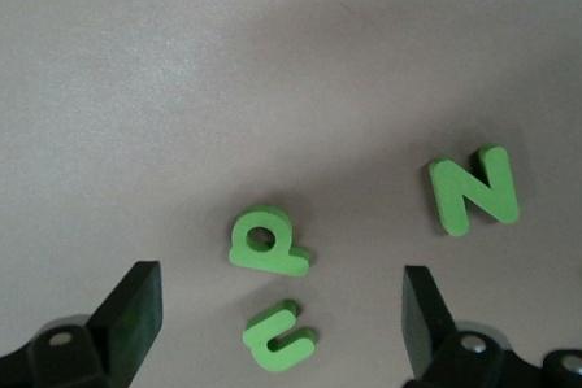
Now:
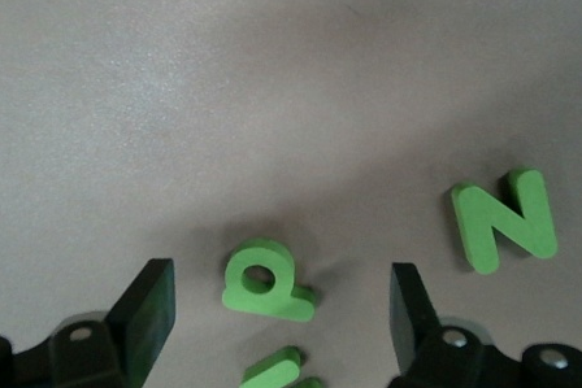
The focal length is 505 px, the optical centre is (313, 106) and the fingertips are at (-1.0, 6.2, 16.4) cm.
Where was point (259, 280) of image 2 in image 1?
[261, 240]
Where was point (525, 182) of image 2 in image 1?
[492, 157]
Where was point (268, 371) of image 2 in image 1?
[268, 320]
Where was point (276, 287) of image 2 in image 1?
[276, 246]
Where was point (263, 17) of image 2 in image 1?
[267, 12]
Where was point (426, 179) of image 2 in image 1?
[407, 154]
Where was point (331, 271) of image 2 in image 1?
[324, 234]
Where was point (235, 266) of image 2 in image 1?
[240, 228]
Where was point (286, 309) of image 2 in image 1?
[284, 265]
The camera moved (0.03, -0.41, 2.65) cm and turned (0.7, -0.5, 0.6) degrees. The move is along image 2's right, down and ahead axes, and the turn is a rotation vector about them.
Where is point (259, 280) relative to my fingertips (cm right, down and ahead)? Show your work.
Match in image 1: (261, 240)
Lens distortion: small
Corrected for the turn = (261, 240) rotated by (-0.7, 0.5, -0.6) degrees = (267, 247)
Parallax in y = 247 - 280 = -33 px
Pixels from centre = 247 - 106 = 141 px
Depth = (focal length · move down - pixels from centre · move ahead) / parallax = (505 · (-0.41) - 141 · 2.65) / (-33) = (-207.05 - 373.65) / (-33) = -580.7 / (-33) = 17.6 cm
Right of the camera = (x - centre x) · depth / focal length = (259 - 313) · 17.6 / 505 = -1.9 cm
Down from the camera = (y - centre y) · depth / focal length = (280 - 106) · 17.6 / 505 = 6.1 cm
Offset = (right, down, depth) - fingertips = (-1.9, 6.1, 17.6) - (-1.0, 6.2, 16.4) = (-0.9, -0.1, 1.2) cm
Between the fingers? maybe
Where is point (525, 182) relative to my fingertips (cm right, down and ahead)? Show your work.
Match in image 1: (492, 157)
Lens distortion: small
Corrected for the turn = (492, 157) rotated by (-0.7, 0.5, -0.6) degrees = (498, 162)
Parallax in x = 498 - 525 = -27 px
Pixels from centre = 498 - 313 = 185 px
Depth = (focal length · move right - pixels from centre · move ahead) / parallax = (505 · 0.03 - 185 · 2.65) / (-27) = (15.15 - 490.25) / (-27) = -475.1 / (-27) = 17.6 cm
Right of the camera = (x - centre x) · depth / focal length = (525 - 313) · 17.6 / 505 = 7.4 cm
Down from the camera = (y - centre y) · depth / focal length = (182 - 106) · 17.6 / 505 = 2.6 cm
Offset = (right, down, depth) - fingertips = (7.4, 2.6, 17.6) - (-1.0, 6.2, 16.4) = (8.4, -3.6, 1.2) cm
Between the fingers? no
